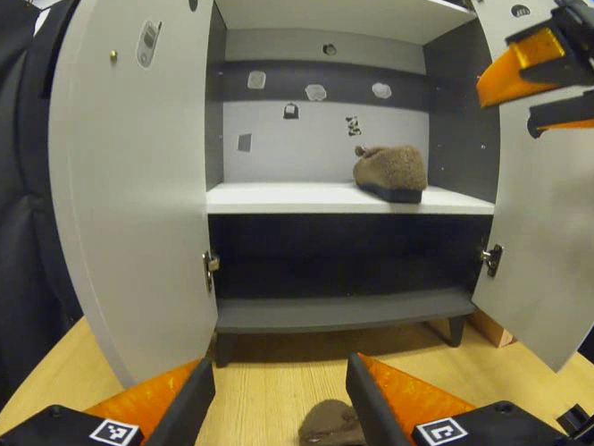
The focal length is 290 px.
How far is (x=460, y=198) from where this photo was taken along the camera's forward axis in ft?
1.51

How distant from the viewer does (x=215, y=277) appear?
551mm

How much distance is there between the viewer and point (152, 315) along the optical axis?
0.19m

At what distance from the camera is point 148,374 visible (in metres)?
0.16

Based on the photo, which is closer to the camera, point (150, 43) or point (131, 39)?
point (131, 39)

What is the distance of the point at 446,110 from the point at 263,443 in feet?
2.57

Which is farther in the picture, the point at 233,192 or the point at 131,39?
the point at 233,192

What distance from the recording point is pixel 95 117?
0.11 m

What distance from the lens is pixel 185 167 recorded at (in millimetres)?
279

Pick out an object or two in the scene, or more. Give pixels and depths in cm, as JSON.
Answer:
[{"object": "wooden floor", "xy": [262, 407], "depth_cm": 35.0}]

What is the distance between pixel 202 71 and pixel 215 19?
9.59 inches

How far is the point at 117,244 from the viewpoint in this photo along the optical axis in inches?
5.73

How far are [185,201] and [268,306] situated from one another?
26.0 cm

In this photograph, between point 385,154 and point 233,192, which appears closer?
point 385,154

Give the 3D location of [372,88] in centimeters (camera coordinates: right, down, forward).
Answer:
(18.7, -36.8, 60.1)

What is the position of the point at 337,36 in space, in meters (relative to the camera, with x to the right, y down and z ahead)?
(0.106, -0.516, 0.550)

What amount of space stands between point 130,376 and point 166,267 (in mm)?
113

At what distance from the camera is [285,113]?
0.61 meters
